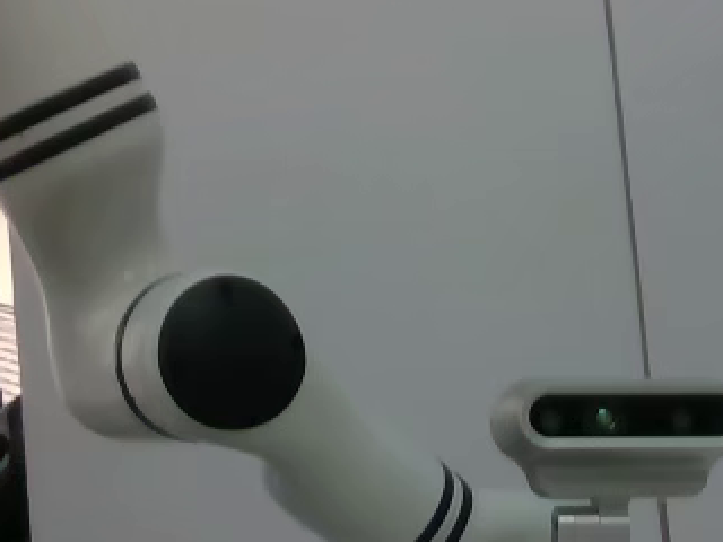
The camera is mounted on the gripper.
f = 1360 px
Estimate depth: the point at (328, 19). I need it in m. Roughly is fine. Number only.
0.90
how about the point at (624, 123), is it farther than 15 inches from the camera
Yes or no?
Yes.
